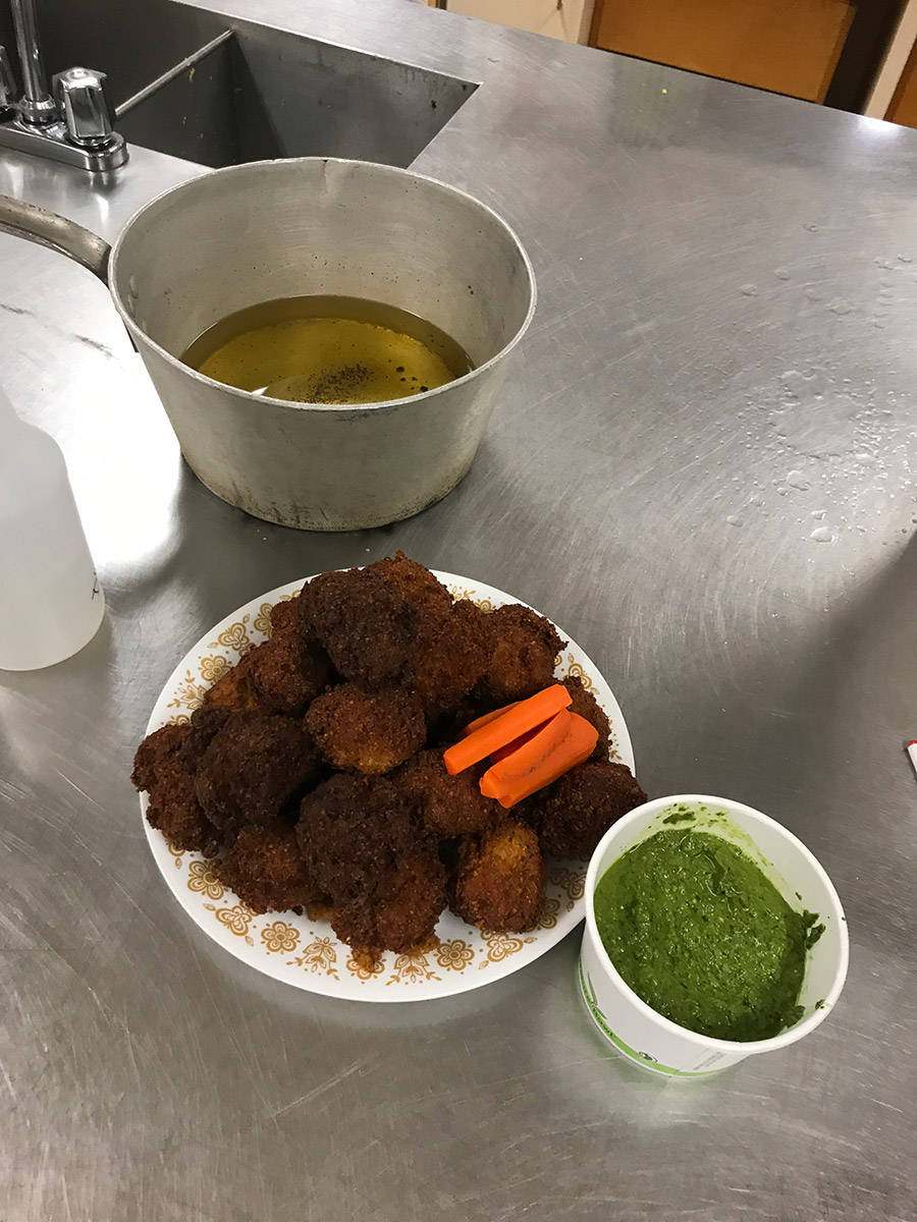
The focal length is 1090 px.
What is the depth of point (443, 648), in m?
0.59
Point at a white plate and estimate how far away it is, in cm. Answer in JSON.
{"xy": [317, 940], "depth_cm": 53.8}
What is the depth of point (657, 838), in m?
0.54
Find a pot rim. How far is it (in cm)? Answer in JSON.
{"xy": [320, 405], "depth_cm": 59.0}
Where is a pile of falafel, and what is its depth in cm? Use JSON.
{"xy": [374, 764], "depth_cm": 56.0}
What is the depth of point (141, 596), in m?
0.71
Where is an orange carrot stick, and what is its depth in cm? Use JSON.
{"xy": [506, 727], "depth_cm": 57.1}
